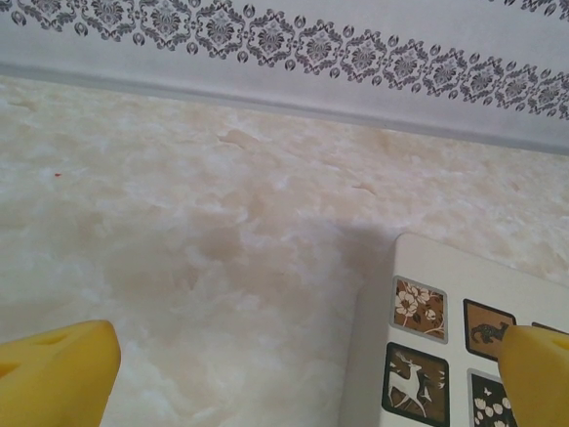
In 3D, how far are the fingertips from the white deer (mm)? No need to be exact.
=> Approximately 150 millimetres.
